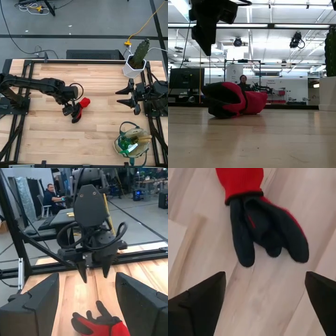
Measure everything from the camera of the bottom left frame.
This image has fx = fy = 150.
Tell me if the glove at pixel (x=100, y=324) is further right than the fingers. Yes
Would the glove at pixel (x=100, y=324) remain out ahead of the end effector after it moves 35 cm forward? No
